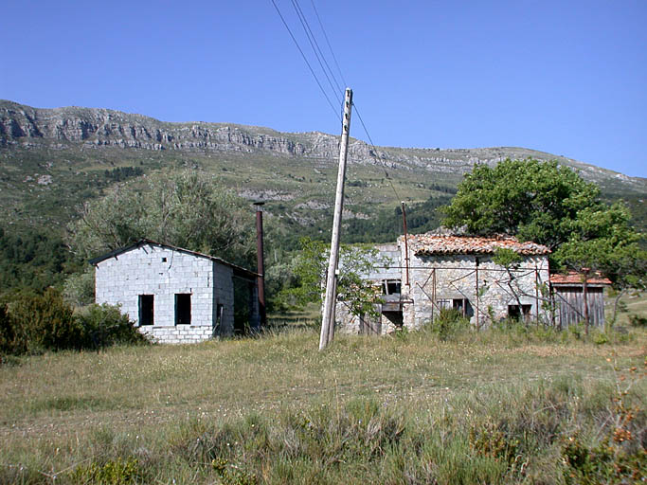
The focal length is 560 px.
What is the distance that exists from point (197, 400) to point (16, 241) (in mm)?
48195

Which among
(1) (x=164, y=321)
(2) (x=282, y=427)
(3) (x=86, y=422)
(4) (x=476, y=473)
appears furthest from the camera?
(1) (x=164, y=321)

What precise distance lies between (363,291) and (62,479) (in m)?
17.7

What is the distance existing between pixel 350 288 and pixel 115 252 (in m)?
9.43

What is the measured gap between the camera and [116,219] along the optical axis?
31844mm

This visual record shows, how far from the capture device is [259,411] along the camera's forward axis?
7492 mm

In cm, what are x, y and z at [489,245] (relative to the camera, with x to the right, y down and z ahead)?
(708, 14, 2386)

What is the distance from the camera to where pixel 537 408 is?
21.0 feet

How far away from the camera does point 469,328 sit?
18.7 metres

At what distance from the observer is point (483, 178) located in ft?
95.7

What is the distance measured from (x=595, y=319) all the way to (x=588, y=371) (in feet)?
45.7

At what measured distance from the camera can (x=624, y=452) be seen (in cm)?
488

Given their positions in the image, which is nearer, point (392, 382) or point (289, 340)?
point (392, 382)

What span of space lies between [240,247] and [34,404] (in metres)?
24.3

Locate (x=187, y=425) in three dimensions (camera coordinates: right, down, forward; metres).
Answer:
(-1.51, 2.02, 6.16)

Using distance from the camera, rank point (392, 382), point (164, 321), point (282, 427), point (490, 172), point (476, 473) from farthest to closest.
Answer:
point (490, 172) > point (164, 321) > point (392, 382) > point (282, 427) > point (476, 473)

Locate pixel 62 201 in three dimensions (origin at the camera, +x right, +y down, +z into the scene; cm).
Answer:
(-3237, -510, 6912)

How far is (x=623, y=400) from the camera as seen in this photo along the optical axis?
541 cm

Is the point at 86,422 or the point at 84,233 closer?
the point at 86,422

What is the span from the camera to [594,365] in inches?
493

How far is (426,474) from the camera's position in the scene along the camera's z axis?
197 inches

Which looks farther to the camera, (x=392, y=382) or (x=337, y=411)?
(x=392, y=382)

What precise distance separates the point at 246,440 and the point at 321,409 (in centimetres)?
94
